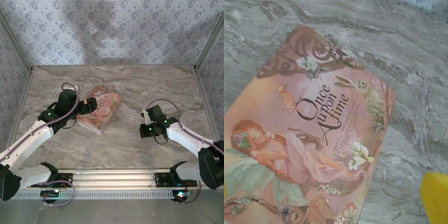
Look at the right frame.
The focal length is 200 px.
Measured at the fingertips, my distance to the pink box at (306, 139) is 13 cm.
